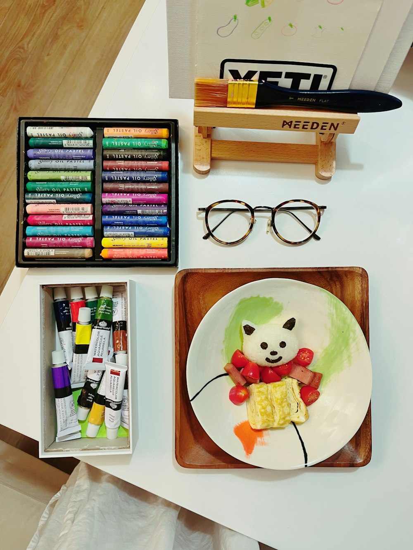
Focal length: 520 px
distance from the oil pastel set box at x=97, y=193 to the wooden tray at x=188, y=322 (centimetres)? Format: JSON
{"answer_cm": 17.6}
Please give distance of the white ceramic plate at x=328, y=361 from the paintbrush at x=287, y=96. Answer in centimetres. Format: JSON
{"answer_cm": 28.1}
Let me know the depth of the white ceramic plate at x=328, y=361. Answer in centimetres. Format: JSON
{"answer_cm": 57.1}
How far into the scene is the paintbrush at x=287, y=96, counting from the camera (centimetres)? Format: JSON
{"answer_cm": 47.9}
